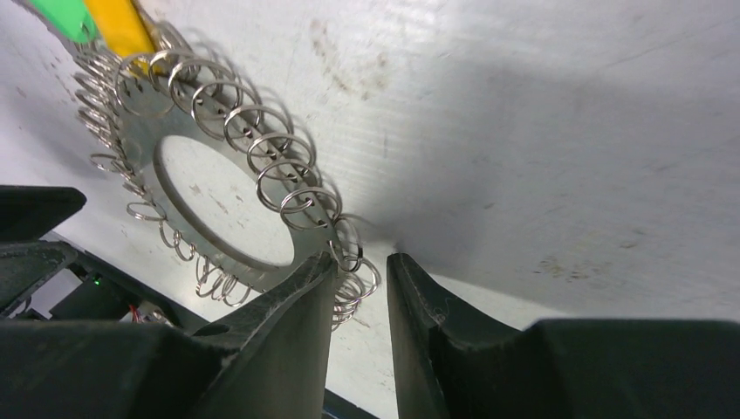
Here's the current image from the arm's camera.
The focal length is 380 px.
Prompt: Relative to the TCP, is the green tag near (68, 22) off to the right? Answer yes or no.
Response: no

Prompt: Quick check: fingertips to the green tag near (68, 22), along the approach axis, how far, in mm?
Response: It's 66 mm.

